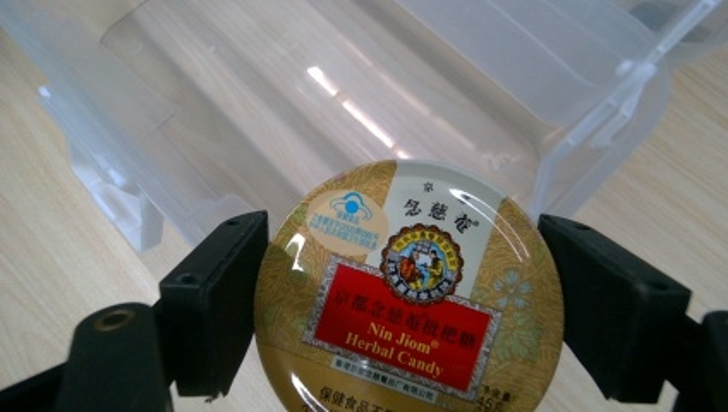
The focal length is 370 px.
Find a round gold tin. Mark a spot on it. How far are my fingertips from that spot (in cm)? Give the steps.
Where the fingertips would meet: pixel (392, 227), depth ≈ 11.2 cm
Round gold tin: pixel (411, 290), depth ≈ 7.1 cm
Ahead = object depth − fingertip depth = 7.1 − 11.2 = -4.1 cm
Right of the fingertips ≈ 0.0 cm
Down from the fingertips ≈ 1.0 cm
Distance = √(ahead² + right² + down²) = √((-4.1)² + 0.0² + 1.0²) = 4.2 cm
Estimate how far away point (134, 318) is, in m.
0.061
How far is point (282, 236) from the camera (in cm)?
7.4
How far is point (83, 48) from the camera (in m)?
0.281
